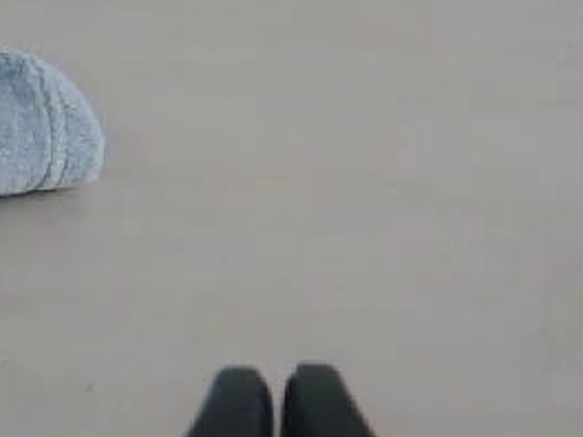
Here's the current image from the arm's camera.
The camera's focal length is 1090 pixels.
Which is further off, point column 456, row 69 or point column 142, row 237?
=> point column 456, row 69
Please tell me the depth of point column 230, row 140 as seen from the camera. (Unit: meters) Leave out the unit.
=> 0.47
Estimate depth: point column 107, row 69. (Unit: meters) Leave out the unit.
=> 0.51
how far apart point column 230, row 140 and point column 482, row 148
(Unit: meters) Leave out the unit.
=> 0.11
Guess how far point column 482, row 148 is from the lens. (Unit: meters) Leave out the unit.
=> 0.47
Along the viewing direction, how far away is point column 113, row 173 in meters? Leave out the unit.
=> 0.44
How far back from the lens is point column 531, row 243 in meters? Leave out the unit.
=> 0.42
